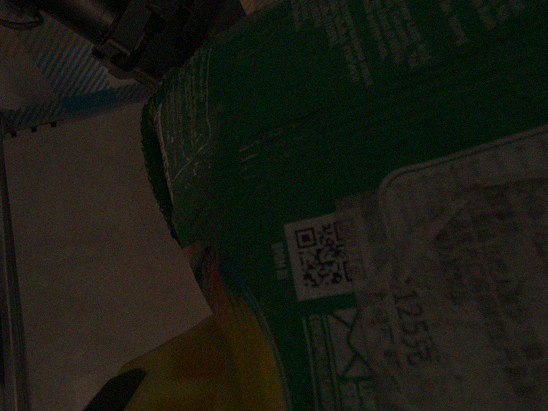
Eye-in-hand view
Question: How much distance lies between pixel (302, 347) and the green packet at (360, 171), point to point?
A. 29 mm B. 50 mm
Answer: A. 29 mm

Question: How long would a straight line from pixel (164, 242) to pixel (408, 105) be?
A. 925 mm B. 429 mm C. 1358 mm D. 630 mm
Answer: B. 429 mm

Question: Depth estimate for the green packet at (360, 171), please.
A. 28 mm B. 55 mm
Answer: B. 55 mm

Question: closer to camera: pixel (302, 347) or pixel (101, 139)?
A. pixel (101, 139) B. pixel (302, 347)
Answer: B. pixel (302, 347)

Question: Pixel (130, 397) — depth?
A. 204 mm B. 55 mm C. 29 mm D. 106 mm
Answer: B. 55 mm

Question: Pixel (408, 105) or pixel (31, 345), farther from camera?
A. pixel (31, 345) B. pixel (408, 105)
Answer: A. pixel (31, 345)

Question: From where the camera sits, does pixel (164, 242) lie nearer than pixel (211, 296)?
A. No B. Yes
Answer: A. No

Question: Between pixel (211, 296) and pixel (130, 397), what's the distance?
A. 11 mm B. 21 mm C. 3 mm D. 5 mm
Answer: B. 21 mm

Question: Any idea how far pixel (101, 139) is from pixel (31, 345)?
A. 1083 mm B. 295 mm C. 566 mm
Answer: B. 295 mm

